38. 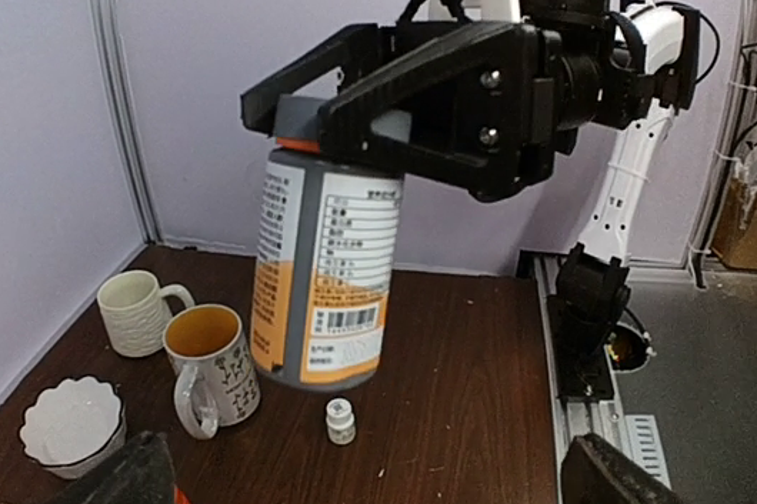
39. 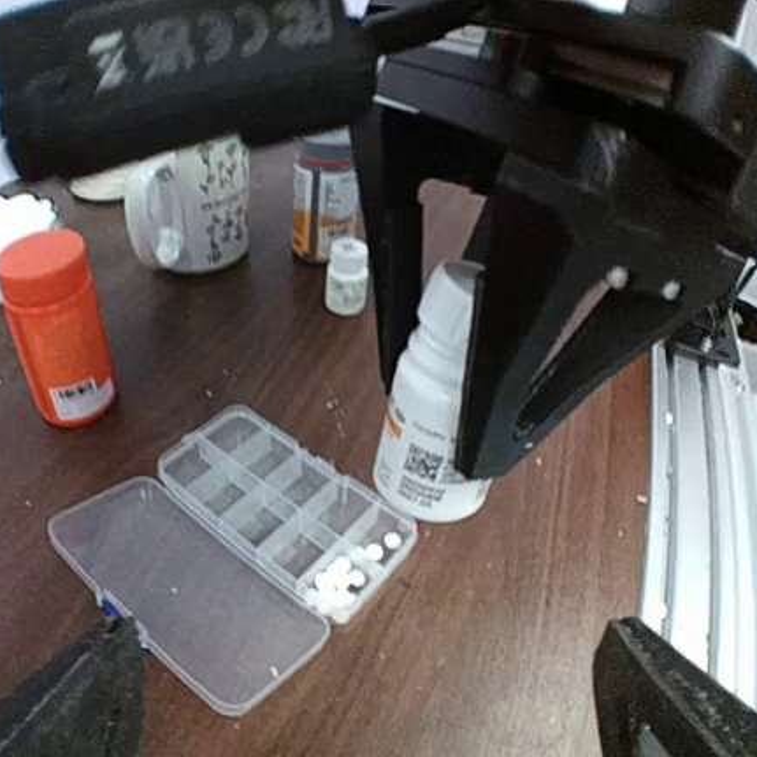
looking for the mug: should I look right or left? Left
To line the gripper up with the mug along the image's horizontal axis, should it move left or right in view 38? Left
